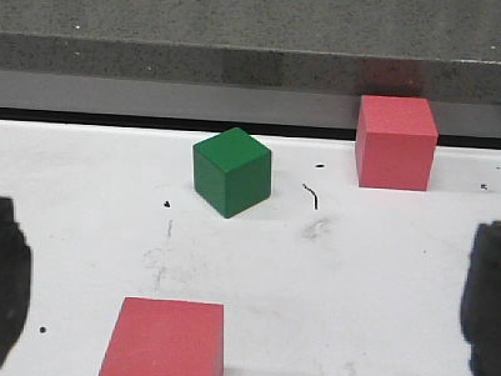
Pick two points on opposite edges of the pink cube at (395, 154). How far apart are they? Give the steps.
Real span: about 8.0 cm
Opposite edges: (393, 187), (399, 97)
Span in pixels = sqrt((399 - 393)^2 + (187 - 97)^2) = 90 px
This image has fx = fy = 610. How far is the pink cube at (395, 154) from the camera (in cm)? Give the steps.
Distance from the camera = focal length * real span / span in pixels = 610 * 8.0 / 90 = 54.2 cm
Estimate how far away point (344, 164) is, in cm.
56.7
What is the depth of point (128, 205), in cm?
51.0
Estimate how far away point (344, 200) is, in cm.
52.3
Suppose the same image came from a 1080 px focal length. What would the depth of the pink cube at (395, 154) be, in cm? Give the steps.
Distance from the camera = focal length * real span / span in pixels = 1080 * 8.0 / 90 = 96.0 cm
